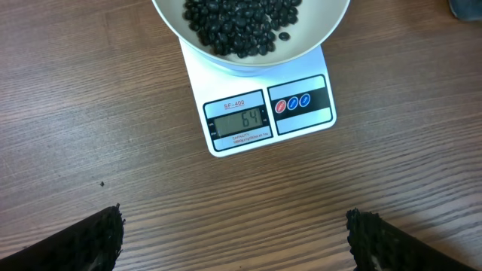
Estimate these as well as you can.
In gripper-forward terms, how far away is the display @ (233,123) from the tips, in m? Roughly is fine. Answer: roughly 0.18 m
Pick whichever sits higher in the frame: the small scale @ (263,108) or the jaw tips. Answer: the small scale @ (263,108)
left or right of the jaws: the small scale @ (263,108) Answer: right
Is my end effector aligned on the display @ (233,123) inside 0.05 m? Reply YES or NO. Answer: YES
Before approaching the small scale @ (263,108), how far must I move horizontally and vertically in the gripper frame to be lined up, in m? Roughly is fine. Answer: 0.02 m right and 0.02 m down
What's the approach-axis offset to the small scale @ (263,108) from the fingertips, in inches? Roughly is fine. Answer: roughly 7 in
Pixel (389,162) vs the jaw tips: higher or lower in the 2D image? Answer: higher
